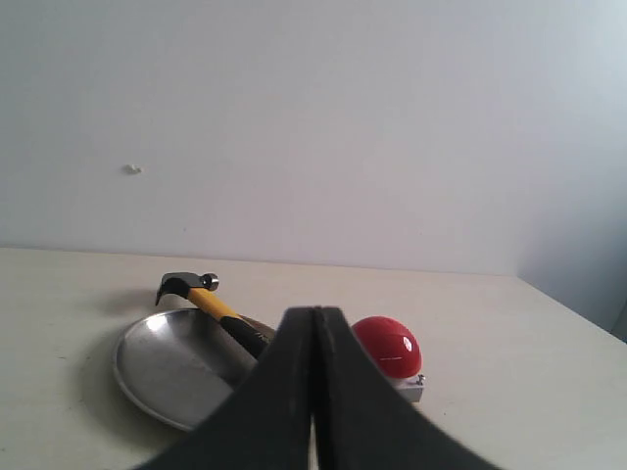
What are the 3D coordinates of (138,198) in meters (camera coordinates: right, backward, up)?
(-0.235, -0.657, 0.020)

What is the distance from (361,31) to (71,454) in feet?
1.986

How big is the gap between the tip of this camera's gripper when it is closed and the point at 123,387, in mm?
363

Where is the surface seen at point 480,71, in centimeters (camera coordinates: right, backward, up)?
(28.2, -81.2, 23.6)

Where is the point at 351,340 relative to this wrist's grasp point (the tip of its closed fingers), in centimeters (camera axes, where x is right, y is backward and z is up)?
(0.6, 2.2, 0.6)

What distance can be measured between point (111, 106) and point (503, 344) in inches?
26.15

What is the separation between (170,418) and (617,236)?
119.7 cm

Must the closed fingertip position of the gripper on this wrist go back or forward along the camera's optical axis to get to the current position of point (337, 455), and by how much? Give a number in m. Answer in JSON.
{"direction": "back", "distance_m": 0.058}

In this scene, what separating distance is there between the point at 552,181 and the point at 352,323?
23.35 inches

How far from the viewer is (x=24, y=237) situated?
0.615m

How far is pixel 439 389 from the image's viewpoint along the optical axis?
588 mm

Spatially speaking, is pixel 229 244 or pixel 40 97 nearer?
pixel 40 97

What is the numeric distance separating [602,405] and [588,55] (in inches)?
24.11

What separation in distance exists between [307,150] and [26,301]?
0.414 m

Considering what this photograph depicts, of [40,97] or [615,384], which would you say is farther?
[615,384]

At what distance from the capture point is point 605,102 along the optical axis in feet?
3.213

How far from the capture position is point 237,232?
74.7 centimetres

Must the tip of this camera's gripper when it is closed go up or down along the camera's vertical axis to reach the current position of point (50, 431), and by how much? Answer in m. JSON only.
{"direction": "down", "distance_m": 0.137}

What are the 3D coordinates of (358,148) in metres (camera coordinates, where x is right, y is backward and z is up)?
(0.074, -0.775, 0.104)

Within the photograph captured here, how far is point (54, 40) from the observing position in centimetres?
54.2

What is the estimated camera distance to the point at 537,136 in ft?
3.060

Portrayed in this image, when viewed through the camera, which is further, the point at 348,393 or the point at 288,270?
the point at 288,270

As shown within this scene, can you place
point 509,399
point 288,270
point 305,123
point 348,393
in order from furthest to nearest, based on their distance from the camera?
point 288,270 > point 305,123 > point 509,399 > point 348,393

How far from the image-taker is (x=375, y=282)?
848 mm

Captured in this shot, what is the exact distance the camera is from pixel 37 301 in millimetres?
526

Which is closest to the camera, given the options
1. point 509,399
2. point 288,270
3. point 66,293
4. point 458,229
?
point 66,293

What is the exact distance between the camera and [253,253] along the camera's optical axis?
2.542 ft
